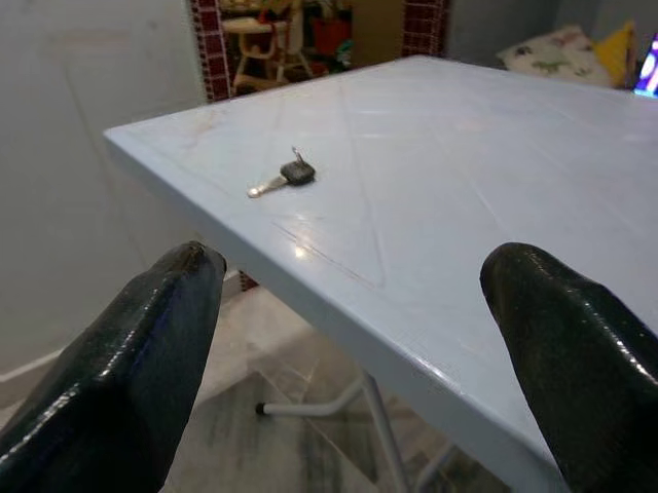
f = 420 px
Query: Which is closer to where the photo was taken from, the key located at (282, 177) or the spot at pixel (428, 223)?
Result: The spot at pixel (428, 223) is closest.
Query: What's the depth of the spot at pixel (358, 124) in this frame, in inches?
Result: It's about 24.9 in away.
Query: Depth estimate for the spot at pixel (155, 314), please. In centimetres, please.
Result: The camera is 6.8 cm from the spot at pixel (155, 314).
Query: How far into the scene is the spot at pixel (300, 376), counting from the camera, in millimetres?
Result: Maybe 1164 mm.
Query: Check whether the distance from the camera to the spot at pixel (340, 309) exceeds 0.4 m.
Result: No
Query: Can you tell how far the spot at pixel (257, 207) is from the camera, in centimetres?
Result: Roughly 42.2 cm from the viewpoint.
